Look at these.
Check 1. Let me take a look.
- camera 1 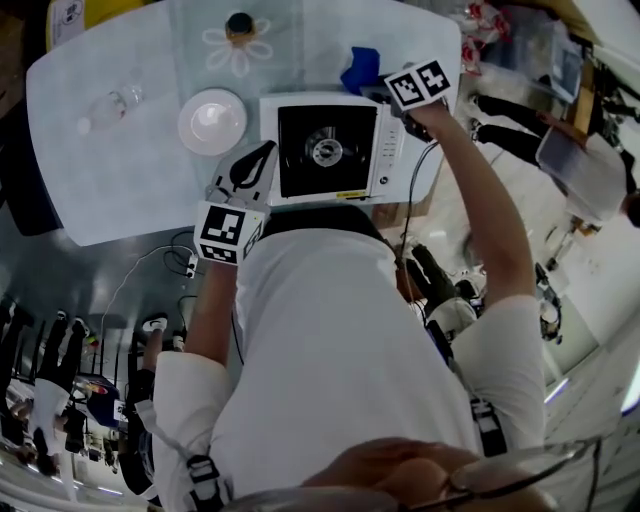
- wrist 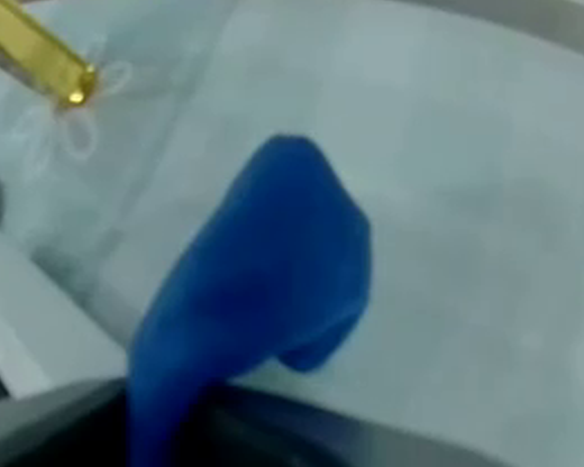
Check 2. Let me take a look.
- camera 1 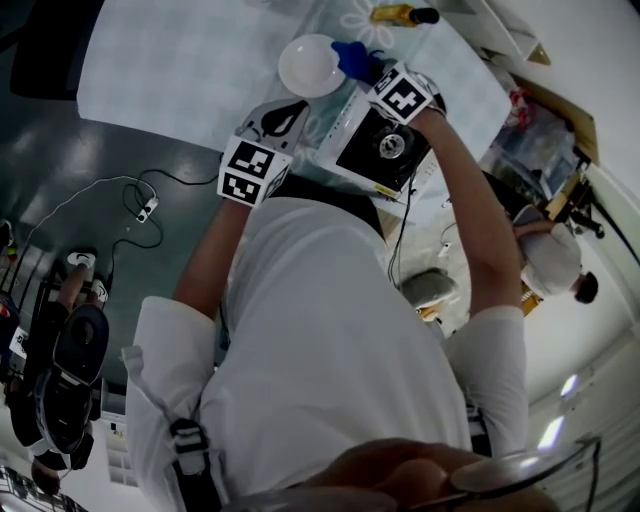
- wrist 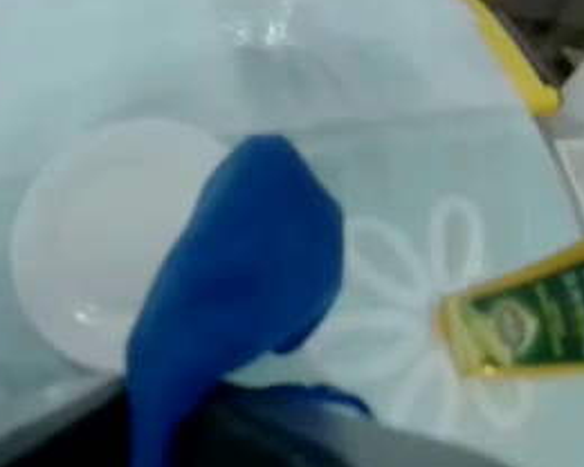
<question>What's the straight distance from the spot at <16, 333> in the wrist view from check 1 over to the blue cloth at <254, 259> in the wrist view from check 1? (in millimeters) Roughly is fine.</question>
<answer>109mm</answer>
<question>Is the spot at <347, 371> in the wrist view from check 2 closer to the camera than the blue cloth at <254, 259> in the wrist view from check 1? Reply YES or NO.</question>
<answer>NO</answer>
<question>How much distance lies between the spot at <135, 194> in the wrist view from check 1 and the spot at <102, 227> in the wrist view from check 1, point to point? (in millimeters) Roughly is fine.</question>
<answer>34mm</answer>
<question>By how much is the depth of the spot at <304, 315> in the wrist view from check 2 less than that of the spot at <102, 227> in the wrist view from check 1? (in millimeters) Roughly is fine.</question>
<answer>90mm</answer>
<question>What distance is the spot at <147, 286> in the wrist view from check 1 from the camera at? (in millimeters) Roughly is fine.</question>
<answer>183mm</answer>
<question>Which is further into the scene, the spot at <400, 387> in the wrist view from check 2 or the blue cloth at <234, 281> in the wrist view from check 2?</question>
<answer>the spot at <400, 387> in the wrist view from check 2</answer>
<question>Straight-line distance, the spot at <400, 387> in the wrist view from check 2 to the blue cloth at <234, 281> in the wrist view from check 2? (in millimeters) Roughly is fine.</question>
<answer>137mm</answer>
